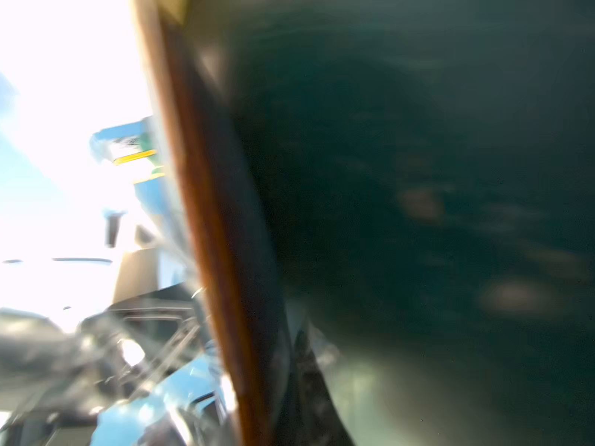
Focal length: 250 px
The distance from the camera to the surface at (x=263, y=327) is 8.7 centimeters.
Relative to the camera, the surface at (x=54, y=359) sits at a depth of 18.9 centimeters.
The surface at (x=290, y=399) is at a depth of 7.6 centimeters.
The camera sees the surface at (x=3, y=398) at a depth of 18.3 centimeters.
